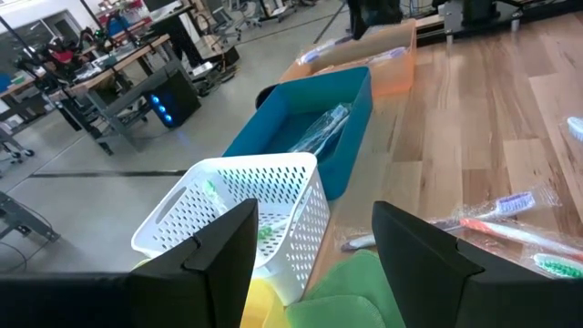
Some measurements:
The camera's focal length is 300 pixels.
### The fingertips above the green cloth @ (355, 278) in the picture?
Yes.

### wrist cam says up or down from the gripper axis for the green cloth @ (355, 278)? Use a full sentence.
To line up on the green cloth @ (355, 278), the camera view shows the gripper should go down.

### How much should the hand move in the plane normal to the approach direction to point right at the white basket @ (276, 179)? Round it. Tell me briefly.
Move 1 inch to the left and 3 inches down.

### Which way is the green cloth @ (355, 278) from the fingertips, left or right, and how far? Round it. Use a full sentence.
The TCP must translate sideways to align with the green cloth @ (355, 278), by 2 inches to the right.

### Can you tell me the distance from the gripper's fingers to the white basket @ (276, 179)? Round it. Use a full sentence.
Measured at the fingertips, my distance to the white basket is 10 inches.

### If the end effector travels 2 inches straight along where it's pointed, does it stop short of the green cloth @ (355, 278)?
Yes.

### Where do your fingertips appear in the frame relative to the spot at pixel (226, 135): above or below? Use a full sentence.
In the frame, the fingertips are below the spot at pixel (226, 135).

